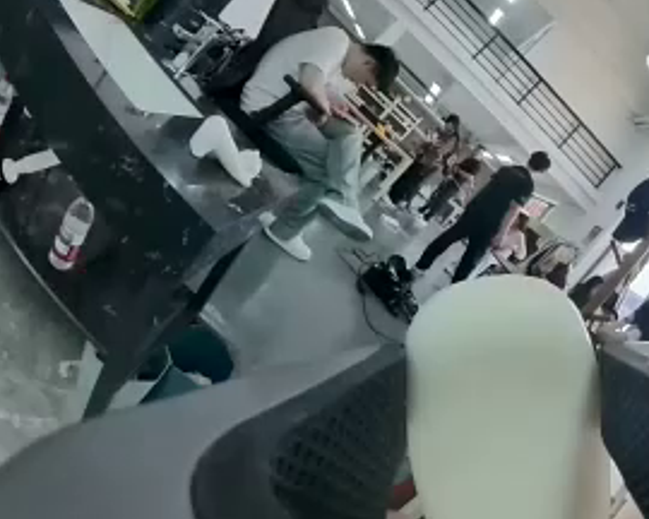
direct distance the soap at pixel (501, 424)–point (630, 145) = 8.27 m
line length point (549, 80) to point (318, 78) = 6.30 m
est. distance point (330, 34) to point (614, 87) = 6.79 m
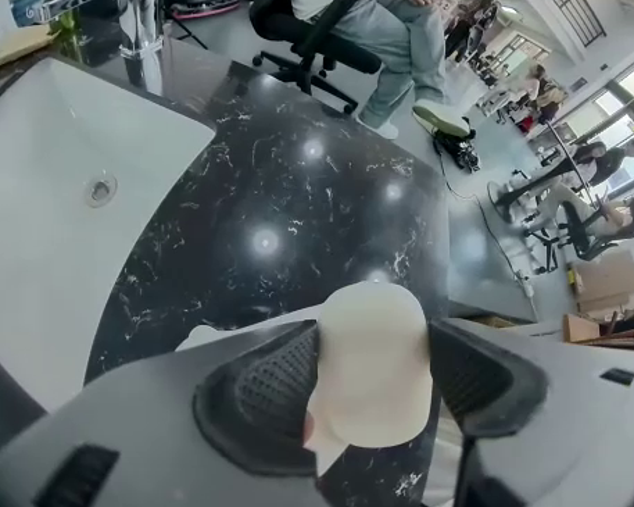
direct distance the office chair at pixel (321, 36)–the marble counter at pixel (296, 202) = 0.74 m
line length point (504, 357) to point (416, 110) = 0.91 m
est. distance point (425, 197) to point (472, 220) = 1.30 m
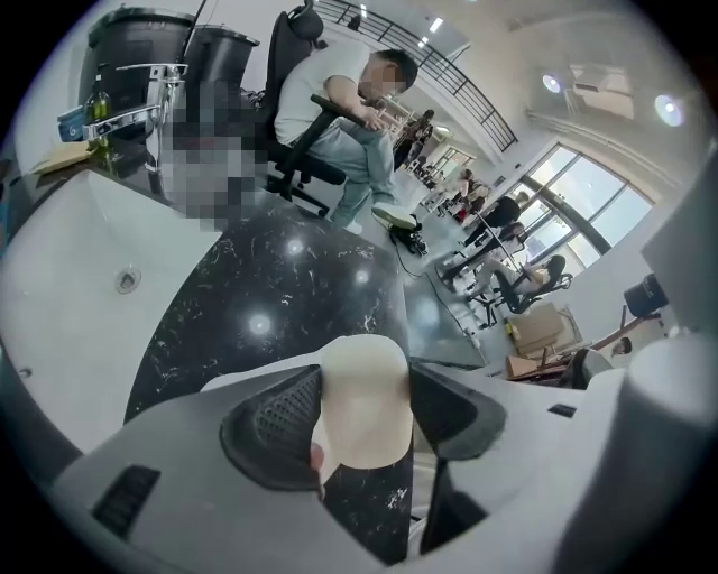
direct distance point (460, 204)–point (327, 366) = 5.77 m
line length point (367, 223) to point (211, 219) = 1.52 m
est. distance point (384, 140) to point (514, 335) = 3.00 m
